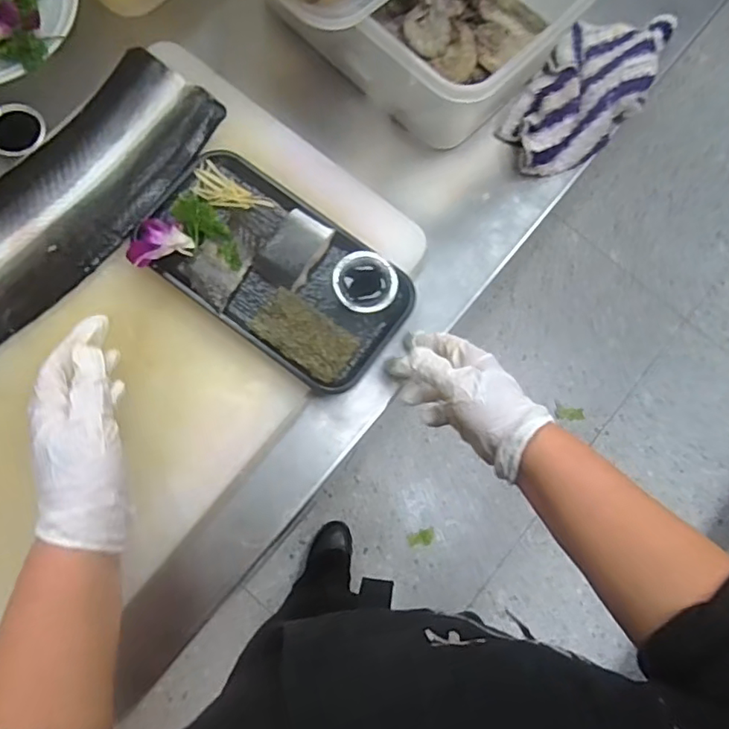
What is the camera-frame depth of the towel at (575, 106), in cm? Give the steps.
Edges: (661, 14), (535, 177)
True size across the view ≈ 22.0 cm
Apparent size = sqrt((661 - 535)^2 + (177 - 14)^2) = 206 px
Focal length ≈ 560 px
Distance from the camera = focal length * true size / apparent size = 560 * 22.0 / 206 = 59.8 cm
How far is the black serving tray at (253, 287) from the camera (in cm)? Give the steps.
Edges: (168, 196), (384, 349)
True size across the view ≈ 23.3 cm
Apparent size = sqrt((384 - 168)^2 + (349 - 196)^2) = 265 px
Distance from the camera = focal length * true size / apparent size = 560 * 23.3 / 265 = 49.2 cm
